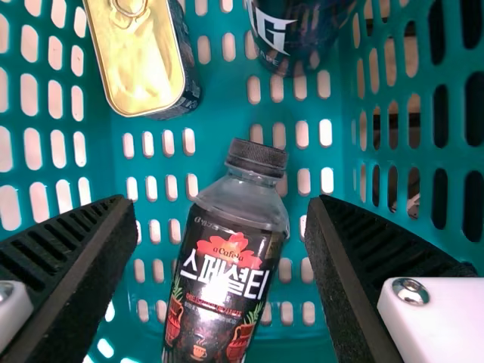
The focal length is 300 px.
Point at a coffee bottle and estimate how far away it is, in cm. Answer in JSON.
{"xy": [231, 256], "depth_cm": 17.4}
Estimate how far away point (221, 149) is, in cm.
24.1
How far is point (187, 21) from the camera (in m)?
0.23
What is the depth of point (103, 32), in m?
0.19
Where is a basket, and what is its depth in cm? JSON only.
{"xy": [219, 91], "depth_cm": 23.7}
